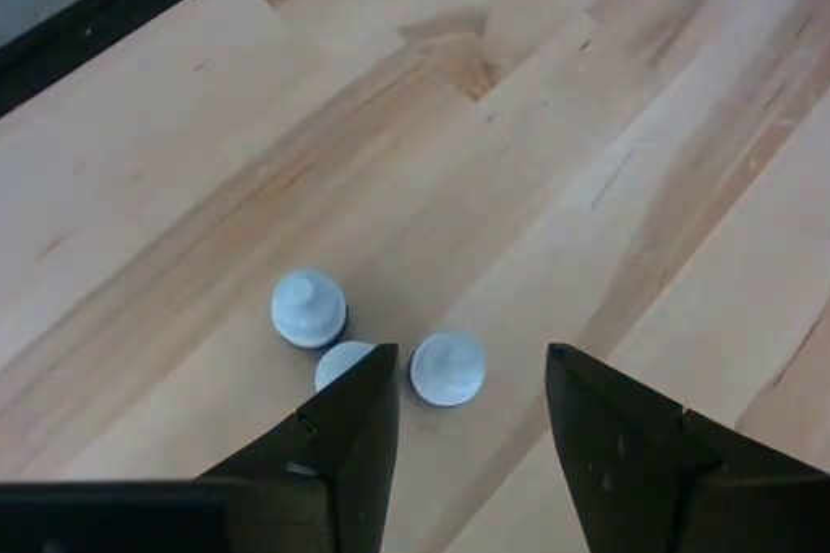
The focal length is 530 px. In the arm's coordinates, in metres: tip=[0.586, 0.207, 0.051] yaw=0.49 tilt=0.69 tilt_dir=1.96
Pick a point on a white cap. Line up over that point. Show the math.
White cap: pixel (448, 360)
Where the gripper would land: (474, 381)
Error right in the picture ≈ -0.006 m
Error up in the picture ≈ 0.004 m
Picture right, in the arm's axes = (cos(yaw), sin(yaw)) = (cos(0.49), sin(0.49)) = (0.882, 0.471)
Picture up, in the arm's axes = (-sin(yaw), cos(yaw)) = (-0.471, 0.882)
Move = error right · picture right + error up · picture up = -0.006 · (0.882, 0.471) + 0.004 · (-0.471, 0.882) = (-0.007, 0.001) m
New position = tip + move = (0.586, 0.207) + (-0.007, 0.001) = (0.579, 0.208) m
Distance to move = √((-0.007)² + 0.001²) = 0.007 m
Lined up before moving (within 0.02 m)? 0.007 < 0.02, so yes
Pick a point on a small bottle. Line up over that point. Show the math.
Small bottle: pixel (344, 351)
Where the gripper would land: (474, 381)
Error right in the picture ≈ -0.029 m
Error up in the picture ≈ 0.007 m
Picture right, in the arm's axes = (cos(yaw), sin(yaw)) = (cos(0.49), sin(0.49)) = (0.882, 0.471)
Picture up, in the arm's axes = (-sin(yaw), cos(yaw)) = (-0.471, 0.882)
Move = error right · picture right + error up · picture up = -0.029 · (0.882, 0.471) + 0.007 · (-0.471, 0.882) = (-0.029, -0.007) m
New position = tip + move = (0.586, 0.207) + (-0.029, -0.007) = (0.557, 0.200) m
Distance to move = √((-0.029)² + (-0.007)²) = 0.030 m
Lined up before moving (within 0.02 m)? 0.030 ≥ 0.02, so no
